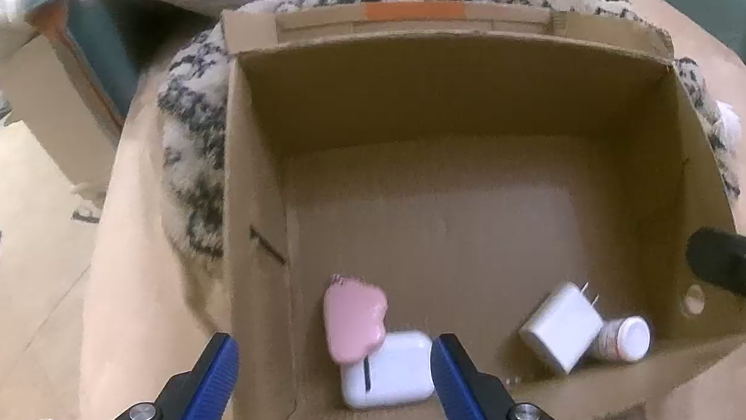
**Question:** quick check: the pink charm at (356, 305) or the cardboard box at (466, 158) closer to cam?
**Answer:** the pink charm

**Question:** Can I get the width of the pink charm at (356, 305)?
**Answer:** 3.3 centimeters

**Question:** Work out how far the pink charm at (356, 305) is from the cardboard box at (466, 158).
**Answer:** 13.3 centimeters

